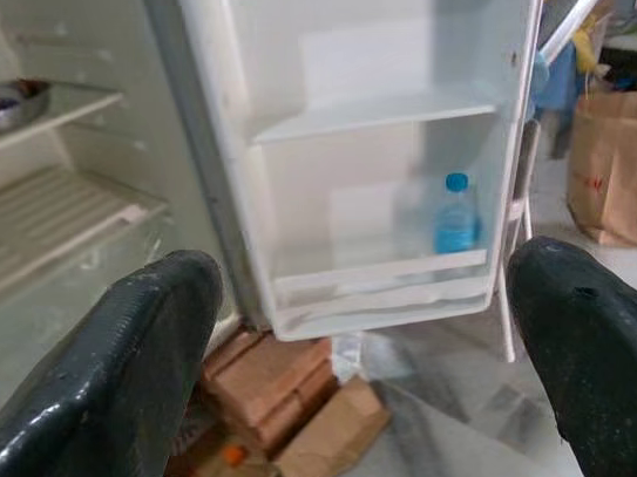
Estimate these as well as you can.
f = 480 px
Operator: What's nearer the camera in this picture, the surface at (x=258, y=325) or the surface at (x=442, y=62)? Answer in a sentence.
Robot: Between the surface at (x=258, y=325) and the surface at (x=442, y=62), the one that comes first in depth is the surface at (x=442, y=62).
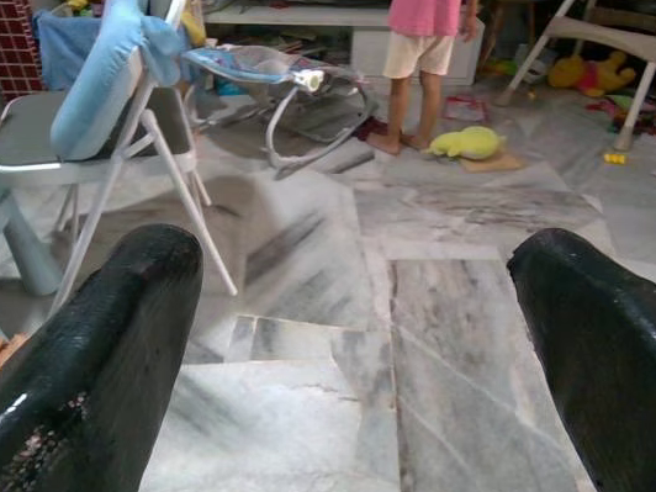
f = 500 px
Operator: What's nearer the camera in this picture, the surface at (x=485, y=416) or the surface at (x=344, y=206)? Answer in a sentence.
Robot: Between the surface at (x=485, y=416) and the surface at (x=344, y=206), the one that comes first in depth is the surface at (x=485, y=416).
